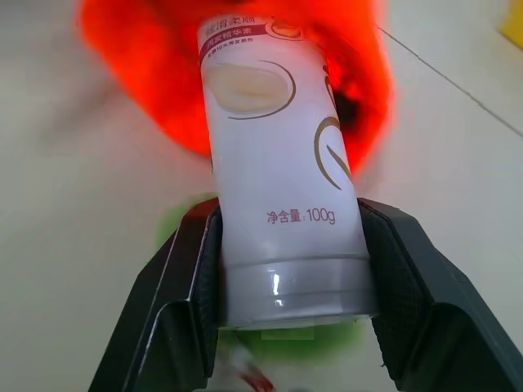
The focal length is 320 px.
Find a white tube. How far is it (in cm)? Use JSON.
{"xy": [295, 248], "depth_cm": 7.3}
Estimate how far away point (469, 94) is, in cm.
26.6
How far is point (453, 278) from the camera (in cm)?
6.1
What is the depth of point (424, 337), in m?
0.06
